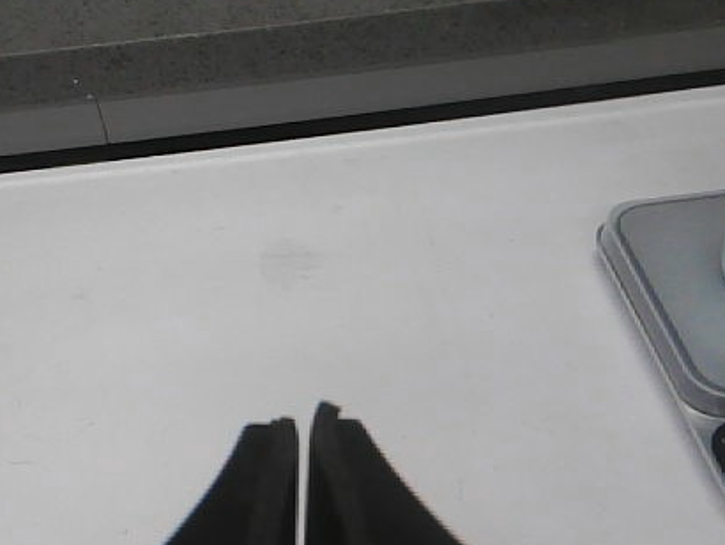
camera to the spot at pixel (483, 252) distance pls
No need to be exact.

around 56 centimeters

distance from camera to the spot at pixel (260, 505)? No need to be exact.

around 10 centimeters

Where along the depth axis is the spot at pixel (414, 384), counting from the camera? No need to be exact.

around 48 centimeters

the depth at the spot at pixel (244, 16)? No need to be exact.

around 59 centimeters

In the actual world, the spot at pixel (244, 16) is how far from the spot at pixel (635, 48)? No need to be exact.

around 28 centimeters

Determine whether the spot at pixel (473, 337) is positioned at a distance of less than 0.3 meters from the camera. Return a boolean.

false

